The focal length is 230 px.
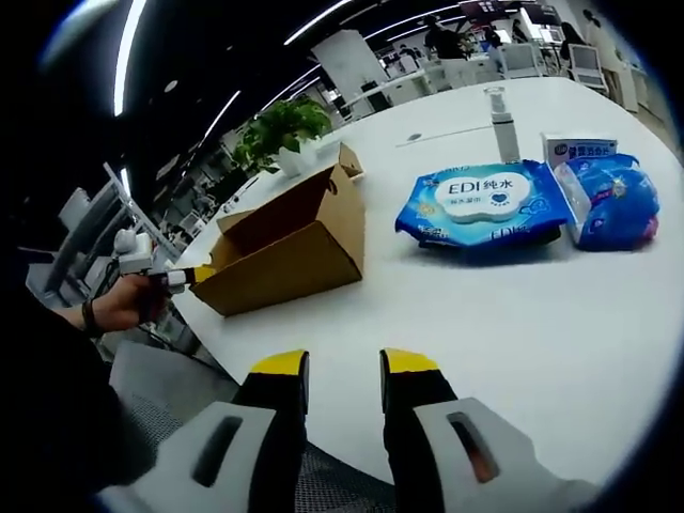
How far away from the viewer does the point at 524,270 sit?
15.1 cm

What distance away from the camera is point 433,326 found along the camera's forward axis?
0.173m

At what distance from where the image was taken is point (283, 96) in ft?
15.877

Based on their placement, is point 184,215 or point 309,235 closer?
point 309,235

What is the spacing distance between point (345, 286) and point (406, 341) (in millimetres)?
108

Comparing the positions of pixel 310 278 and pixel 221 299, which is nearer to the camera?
pixel 310 278

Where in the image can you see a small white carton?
(577, 148)

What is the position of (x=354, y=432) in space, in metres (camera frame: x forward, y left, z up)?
(0.138, -0.009, -0.144)

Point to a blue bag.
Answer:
(618, 203)

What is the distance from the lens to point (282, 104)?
609mm

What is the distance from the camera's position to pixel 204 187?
533.9cm

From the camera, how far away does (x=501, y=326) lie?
0.137 meters

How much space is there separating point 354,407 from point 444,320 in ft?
0.347

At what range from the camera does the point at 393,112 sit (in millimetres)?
804

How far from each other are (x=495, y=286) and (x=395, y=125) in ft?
2.144

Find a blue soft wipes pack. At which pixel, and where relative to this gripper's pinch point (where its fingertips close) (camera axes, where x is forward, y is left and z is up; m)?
(486, 208), offset (0.050, -0.123, 0.096)

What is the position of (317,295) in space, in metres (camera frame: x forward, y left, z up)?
(0.279, 0.032, -0.054)

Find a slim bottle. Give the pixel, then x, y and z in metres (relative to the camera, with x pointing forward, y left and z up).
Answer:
[498,123], at (0.183, -0.181, 0.151)

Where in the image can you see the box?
[289, 251]

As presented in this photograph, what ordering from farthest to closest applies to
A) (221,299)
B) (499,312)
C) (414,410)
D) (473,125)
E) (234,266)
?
(473,125), (221,299), (234,266), (499,312), (414,410)

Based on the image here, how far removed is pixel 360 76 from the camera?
161.21 inches

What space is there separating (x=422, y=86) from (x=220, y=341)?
11.451ft
